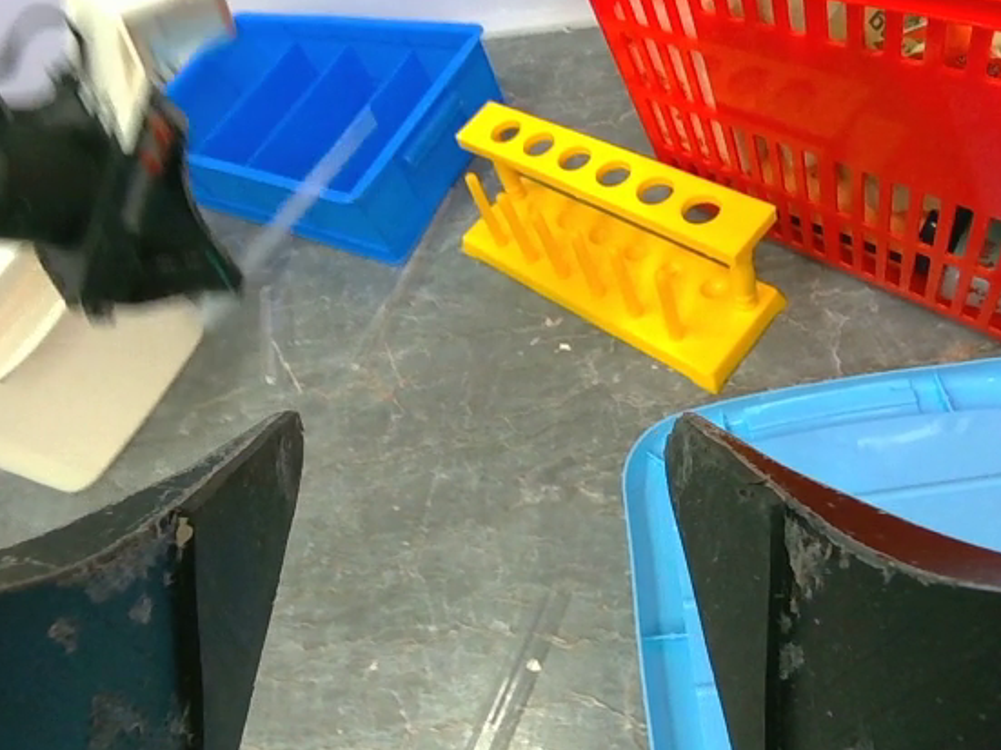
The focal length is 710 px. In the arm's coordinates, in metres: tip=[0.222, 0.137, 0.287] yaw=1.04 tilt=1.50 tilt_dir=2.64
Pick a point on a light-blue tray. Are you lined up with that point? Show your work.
Light-blue tray: pixel (960, 451)
Spot straight below the gripper: (682, 666)
Offset right in the picture ~ 0.156 m
Offset up in the picture ~ 0.089 m
Picture right, in the arm's axes = (cos(yaw), sin(yaw)) = (cos(1.04), sin(1.04)) = (0.506, 0.862)
Picture up, in the arm's axes = (-sin(yaw), cos(yaw)) = (-0.862, 0.506)
Move = offset right * picture right + offset up * picture up = 0.156 * (0.506, 0.862) + 0.089 * (-0.862, 0.506) = (0.002, 0.180) m
New position = tip + move = (0.222, 0.137) + (0.002, 0.180) = (0.224, 0.317) m
Distance to move = sqrt(0.002**2 + 0.180**2) = 0.180 m
Lined up (within 0.02 m)? 0.180 >= 0.02, so no
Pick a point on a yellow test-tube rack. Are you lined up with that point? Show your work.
Yellow test-tube rack: pixel (616, 235)
Spot straight below the gripper: (682, 666)
Offset right in the picture ~ 0.002 m
Offset up in the picture ~ 0.284 m
Picture right, in the arm's axes = (cos(yaw), sin(yaw)) = (cos(1.04), sin(1.04)) = (0.506, 0.862)
Picture up, in the arm's axes = (-sin(yaw), cos(yaw)) = (-0.862, 0.506)
Move = offset right * picture right + offset up * picture up = 0.002 * (0.506, 0.862) + 0.284 * (-0.862, 0.506) = (-0.244, 0.145) m
New position = tip + move = (0.222, 0.137) + (-0.244, 0.145) = (-0.022, 0.282) m
Distance to move = sqrt((-0.244)**2 + 0.145**2) = 0.284 m
Lined up (within 0.02 m)? 0.284 >= 0.02, so no
